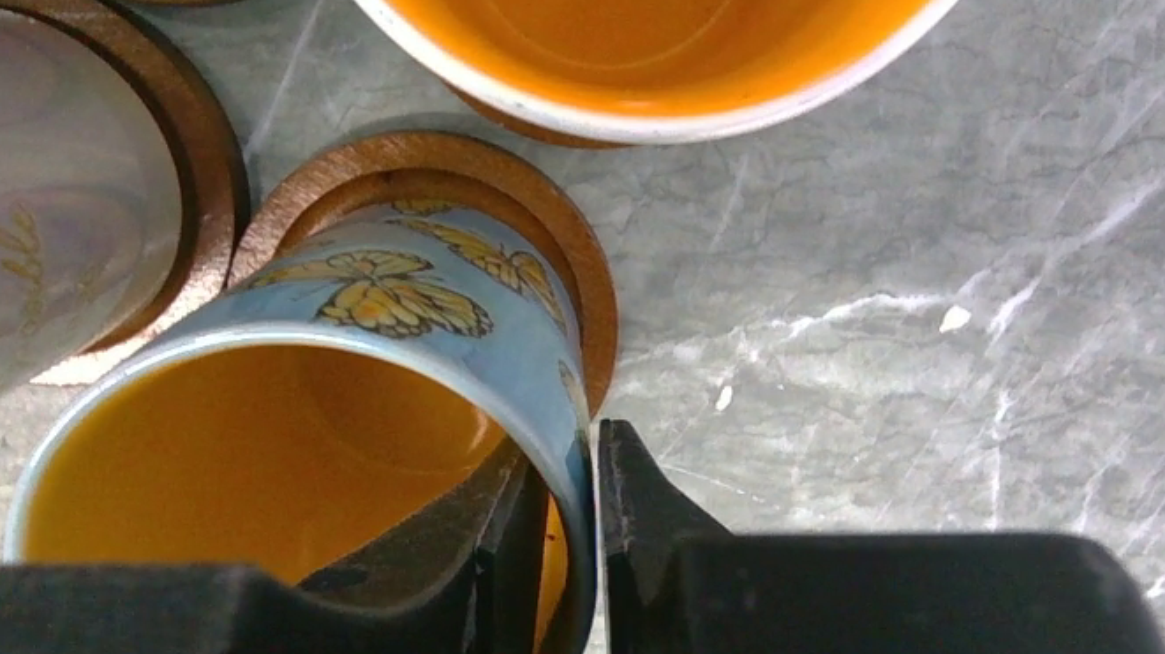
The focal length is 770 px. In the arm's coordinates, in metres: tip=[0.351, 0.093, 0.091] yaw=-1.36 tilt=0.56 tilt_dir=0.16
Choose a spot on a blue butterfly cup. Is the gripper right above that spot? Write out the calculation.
Blue butterfly cup: pixel (312, 408)
Going straight down, the gripper lands at: (574, 434)
Offset right in the image ≈ -0.067 m
Offset up in the image ≈ -0.012 m (measured in the arm's xy plane; from this camera angle, the point appears above the landing spot)
Image right, in the arm's axes = (cos(yaw), sin(yaw)) = (cos(-1.36), sin(-1.36)) = (0.209, -0.978)
Image up, in the arm's axes = (-sin(yaw), cos(yaw)) = (0.978, 0.209)
Move = offset right · image right + offset up · image up = -0.067 · (0.209, -0.978) + (-0.012) · (0.978, 0.209) = (-0.026, 0.063) m
New position = tip + move = (0.351, 0.093) + (-0.026, 0.063) = (0.325, 0.156) m
Distance to move = √((-0.026)² + 0.063²) = 0.068 m
Lined up (within 0.02 m)? 0.068 ≥ 0.02, so no
